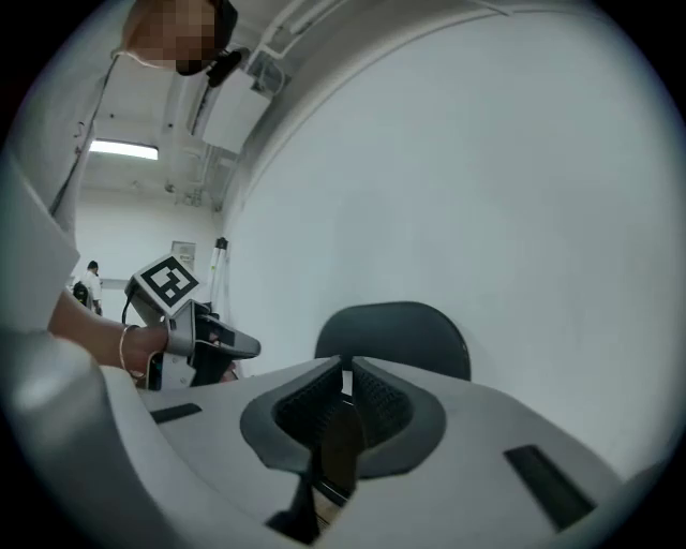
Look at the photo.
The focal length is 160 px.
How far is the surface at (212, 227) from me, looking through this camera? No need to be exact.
95 inches.
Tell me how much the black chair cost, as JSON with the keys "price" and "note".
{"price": null, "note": "The photo does not show what the chair cost, so I can't tell."}
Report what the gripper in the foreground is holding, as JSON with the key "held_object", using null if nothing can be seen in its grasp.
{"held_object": null}
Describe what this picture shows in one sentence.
A fisheye view shows a dark gripper over a pale surface with a black chair back and a white wall beyond it, while a person on the left holds another gripper device with a black-and-white square marker on it.
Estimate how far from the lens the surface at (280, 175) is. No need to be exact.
36 inches.
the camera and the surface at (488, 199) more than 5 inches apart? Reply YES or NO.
YES.
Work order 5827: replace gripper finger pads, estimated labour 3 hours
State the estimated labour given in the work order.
The estimated labour is 3 hours.
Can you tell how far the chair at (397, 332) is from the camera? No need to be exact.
14 inches.
